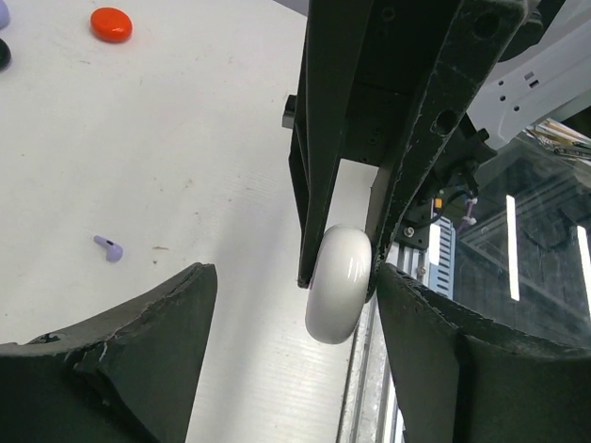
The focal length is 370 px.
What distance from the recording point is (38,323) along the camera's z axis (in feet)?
1.061

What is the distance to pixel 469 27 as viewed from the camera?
0.120 metres

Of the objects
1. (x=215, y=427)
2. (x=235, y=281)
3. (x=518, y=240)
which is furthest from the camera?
(x=518, y=240)

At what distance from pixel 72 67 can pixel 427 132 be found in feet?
1.539

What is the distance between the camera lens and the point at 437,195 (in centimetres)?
54.6

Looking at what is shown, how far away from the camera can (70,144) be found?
40.3 centimetres

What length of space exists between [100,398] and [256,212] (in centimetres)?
38.2

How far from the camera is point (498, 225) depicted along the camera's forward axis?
58.0cm

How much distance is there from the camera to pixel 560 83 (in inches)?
14.40

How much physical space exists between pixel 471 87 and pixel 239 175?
352 mm

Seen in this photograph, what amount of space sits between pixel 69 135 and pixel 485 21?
0.427 metres

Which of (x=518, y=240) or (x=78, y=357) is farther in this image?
(x=518, y=240)

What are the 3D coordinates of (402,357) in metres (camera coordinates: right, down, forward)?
(0.033, 0.042, 0.112)

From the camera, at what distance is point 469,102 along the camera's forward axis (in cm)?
13.4

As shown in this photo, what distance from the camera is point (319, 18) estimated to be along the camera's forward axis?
125mm

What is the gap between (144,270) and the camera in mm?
373

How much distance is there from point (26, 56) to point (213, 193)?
0.271 meters

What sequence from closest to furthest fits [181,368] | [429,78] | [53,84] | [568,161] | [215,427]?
[181,368]
[429,78]
[215,427]
[53,84]
[568,161]

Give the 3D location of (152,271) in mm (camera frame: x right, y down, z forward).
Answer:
(-146, 51, 375)

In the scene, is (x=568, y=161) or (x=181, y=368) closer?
(x=181, y=368)

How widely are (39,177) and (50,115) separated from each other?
81 mm

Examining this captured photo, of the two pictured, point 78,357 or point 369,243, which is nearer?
point 78,357

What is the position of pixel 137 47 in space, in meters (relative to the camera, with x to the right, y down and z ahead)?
(-0.211, -0.233, 0.491)
